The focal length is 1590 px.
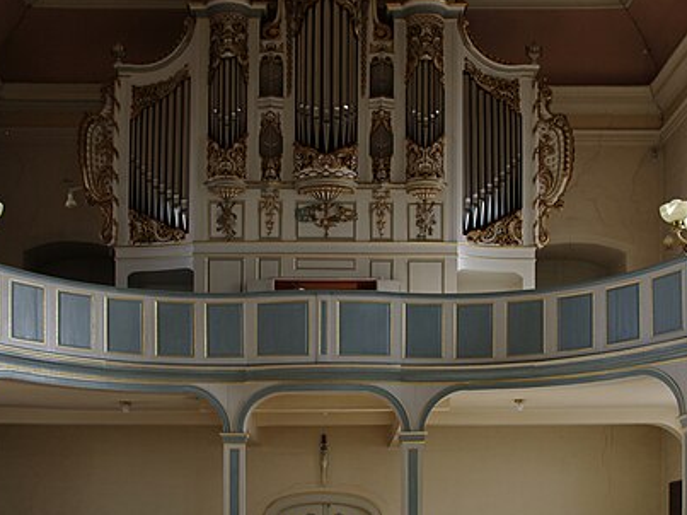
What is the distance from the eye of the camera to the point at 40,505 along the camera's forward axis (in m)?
25.3

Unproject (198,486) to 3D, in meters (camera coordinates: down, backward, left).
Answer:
(3.69, -25.53, 2.33)

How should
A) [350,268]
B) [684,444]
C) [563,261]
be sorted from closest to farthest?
[684,444] → [350,268] → [563,261]

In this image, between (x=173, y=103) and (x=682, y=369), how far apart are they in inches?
343

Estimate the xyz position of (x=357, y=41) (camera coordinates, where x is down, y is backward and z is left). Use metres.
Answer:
(-3.03, -22.42, -0.19)

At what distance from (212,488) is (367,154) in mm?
6519

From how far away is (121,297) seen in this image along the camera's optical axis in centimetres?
2015

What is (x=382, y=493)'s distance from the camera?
83.9ft

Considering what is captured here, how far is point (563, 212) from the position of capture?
25194mm

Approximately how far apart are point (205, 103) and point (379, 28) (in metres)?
2.68

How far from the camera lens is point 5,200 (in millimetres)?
25385

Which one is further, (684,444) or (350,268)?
(350,268)

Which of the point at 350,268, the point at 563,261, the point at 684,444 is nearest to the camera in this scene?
the point at 684,444

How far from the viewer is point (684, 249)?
22.6 meters

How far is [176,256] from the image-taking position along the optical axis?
2227cm

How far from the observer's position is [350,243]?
22.3 m

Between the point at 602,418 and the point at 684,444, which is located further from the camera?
the point at 602,418

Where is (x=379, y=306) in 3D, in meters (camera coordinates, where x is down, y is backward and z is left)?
(0.62, -20.45, -0.46)

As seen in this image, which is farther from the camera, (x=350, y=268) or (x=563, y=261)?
(x=563, y=261)

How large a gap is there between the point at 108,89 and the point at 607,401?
832 cm

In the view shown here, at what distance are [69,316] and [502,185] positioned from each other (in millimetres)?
6535

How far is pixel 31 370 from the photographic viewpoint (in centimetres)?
1899

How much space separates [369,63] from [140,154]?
3.47m
